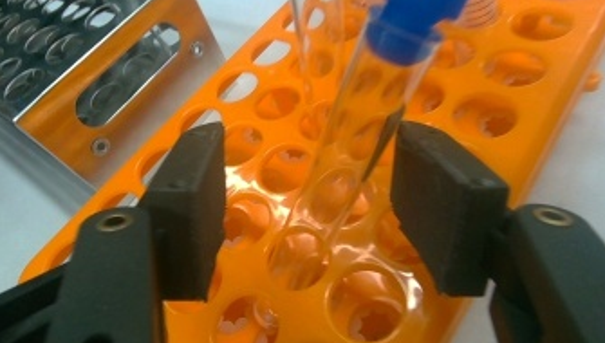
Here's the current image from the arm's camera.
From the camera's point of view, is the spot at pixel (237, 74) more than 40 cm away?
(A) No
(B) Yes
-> (A) No
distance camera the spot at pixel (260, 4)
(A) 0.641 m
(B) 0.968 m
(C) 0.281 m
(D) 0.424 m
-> (C) 0.281 m
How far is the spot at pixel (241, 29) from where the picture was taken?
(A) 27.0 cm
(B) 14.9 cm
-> (A) 27.0 cm
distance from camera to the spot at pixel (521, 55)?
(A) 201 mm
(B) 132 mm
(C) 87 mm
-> (B) 132 mm
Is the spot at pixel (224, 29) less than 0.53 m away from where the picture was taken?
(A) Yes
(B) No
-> (A) Yes
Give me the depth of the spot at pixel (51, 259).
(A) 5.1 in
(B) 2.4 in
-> (A) 5.1 in
